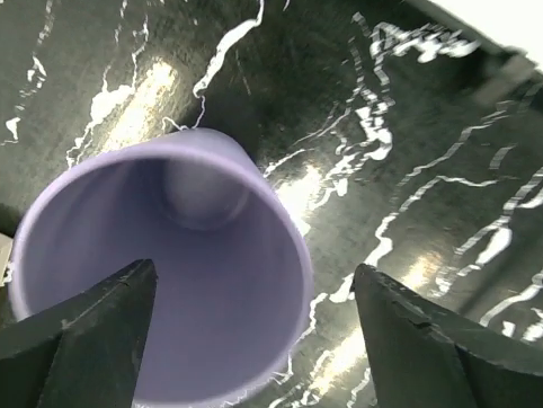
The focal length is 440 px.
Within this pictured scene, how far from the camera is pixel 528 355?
0.237 feet

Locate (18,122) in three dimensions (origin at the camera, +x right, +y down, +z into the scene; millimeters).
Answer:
(-135, -44, 231)

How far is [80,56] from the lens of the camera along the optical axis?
0.224m

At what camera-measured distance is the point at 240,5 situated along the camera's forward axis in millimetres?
221

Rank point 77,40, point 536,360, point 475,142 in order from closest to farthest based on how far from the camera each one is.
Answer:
point 536,360
point 77,40
point 475,142

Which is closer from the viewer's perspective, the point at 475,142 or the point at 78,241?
the point at 78,241

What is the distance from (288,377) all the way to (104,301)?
220 millimetres

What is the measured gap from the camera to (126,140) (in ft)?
0.781

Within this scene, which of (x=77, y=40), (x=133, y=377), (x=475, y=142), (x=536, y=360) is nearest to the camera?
(x=536, y=360)

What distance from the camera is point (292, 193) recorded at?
9.97 inches

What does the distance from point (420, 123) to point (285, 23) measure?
0.300ft

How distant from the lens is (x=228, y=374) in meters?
0.144

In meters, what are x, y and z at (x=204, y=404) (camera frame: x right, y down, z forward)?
(-0.022, 0.065, 0.139)

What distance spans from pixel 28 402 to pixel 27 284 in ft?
0.221

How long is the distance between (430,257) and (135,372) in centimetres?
20.2

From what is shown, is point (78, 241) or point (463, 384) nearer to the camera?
point (463, 384)

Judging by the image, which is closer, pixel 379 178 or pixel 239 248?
pixel 239 248

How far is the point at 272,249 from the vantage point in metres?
0.180

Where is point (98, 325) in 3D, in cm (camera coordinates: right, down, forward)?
(-3.8, 2.6, 9.4)

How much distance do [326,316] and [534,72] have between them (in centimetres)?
17.5

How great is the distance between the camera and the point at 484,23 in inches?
7.84

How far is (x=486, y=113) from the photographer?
0.246 m

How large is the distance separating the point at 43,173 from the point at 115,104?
0.188 ft
